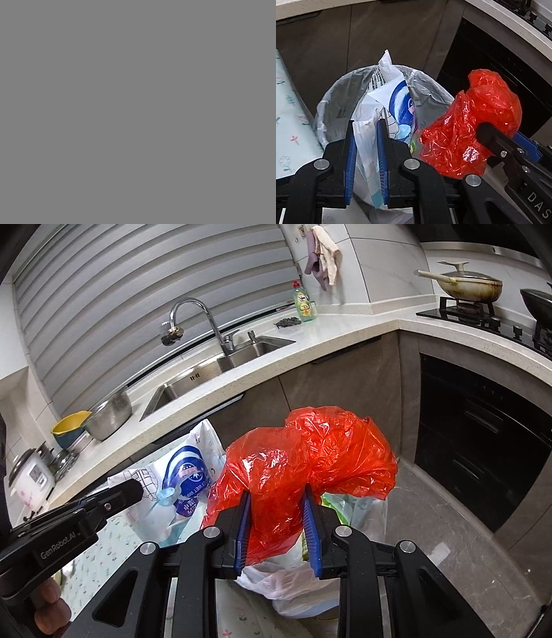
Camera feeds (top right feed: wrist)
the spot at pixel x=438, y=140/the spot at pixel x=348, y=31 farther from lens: spot at pixel x=348, y=31
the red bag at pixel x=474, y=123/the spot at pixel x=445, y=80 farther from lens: spot at pixel x=445, y=80
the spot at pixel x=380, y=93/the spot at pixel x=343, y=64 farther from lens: spot at pixel x=343, y=64
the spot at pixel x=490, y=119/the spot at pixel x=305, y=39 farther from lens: spot at pixel x=305, y=39
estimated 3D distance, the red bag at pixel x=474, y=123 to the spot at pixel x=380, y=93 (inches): 3
